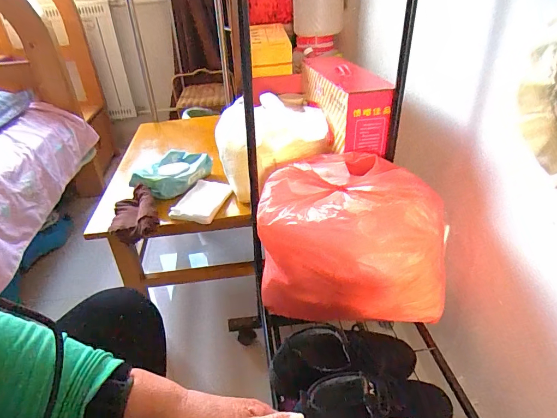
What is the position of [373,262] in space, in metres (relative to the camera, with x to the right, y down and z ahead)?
(0.150, 0.083, 0.570)

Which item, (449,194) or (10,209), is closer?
(449,194)

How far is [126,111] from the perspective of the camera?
6.767 ft

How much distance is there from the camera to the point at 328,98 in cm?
84.3

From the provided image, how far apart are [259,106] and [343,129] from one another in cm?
27.1

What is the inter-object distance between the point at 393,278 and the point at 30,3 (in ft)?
5.595

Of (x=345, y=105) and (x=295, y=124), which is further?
(x=295, y=124)

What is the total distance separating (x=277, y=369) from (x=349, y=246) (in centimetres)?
22.8

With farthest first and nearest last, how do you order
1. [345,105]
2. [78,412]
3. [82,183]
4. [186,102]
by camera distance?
[186,102] > [82,183] > [345,105] > [78,412]

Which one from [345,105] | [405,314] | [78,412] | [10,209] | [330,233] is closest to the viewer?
[78,412]

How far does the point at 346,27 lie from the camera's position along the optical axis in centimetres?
121.5

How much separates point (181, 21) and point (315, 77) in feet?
4.985

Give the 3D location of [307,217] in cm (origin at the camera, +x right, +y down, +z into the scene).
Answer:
(4.6, 1.3, 57.1)

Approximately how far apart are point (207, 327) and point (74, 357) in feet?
2.088

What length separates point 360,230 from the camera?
0.525 meters

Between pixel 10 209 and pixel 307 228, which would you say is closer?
pixel 307 228

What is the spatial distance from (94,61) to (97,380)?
6.738ft

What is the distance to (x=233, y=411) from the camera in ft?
1.152

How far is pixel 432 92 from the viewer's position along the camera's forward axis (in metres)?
1.105

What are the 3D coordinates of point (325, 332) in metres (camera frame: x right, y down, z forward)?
(0.078, 0.203, 0.595)

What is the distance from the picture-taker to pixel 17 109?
1.327 m

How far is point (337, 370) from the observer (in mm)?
546

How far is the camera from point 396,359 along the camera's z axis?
56.5 cm
